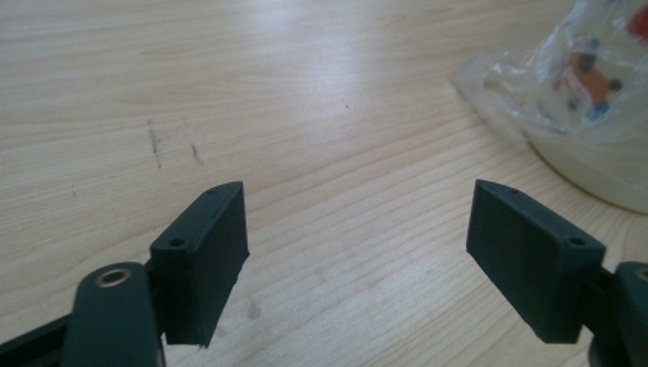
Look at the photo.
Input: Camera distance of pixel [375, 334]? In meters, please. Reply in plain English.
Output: I'd estimate 0.15 m.
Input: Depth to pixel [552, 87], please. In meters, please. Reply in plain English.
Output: Depth: 0.21 m.
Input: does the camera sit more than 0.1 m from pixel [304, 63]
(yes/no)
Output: Yes
